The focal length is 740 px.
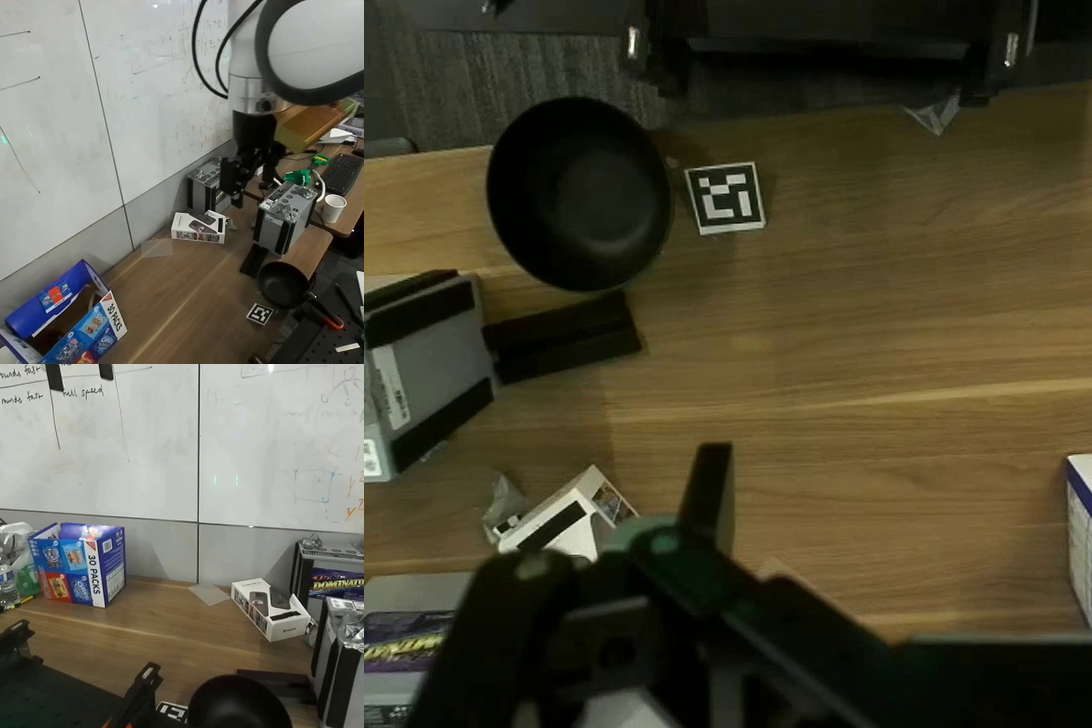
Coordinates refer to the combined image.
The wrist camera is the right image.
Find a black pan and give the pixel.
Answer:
(579, 192)

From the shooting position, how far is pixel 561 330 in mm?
801

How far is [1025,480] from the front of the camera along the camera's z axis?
0.77 m

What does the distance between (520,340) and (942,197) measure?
46.1cm

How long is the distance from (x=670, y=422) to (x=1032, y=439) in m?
0.39

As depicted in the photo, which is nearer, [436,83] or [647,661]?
[647,661]

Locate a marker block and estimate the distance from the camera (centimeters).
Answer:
(726, 197), 72.5 centimeters

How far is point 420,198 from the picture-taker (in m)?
0.79

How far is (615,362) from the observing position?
2.653 ft

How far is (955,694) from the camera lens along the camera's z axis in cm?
7.5

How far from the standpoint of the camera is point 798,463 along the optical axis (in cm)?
80.7

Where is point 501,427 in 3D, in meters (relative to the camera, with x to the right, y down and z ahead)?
(-0.251, 0.072, 0.856)

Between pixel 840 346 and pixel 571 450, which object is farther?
pixel 571 450

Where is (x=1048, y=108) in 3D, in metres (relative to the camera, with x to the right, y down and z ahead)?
(0.297, -0.238, 0.664)

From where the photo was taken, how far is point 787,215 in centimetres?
73.1

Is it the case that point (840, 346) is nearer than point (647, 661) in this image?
No

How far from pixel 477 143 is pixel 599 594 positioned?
5.134 feet

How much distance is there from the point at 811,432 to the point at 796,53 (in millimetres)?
377

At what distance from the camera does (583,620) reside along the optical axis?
111 mm
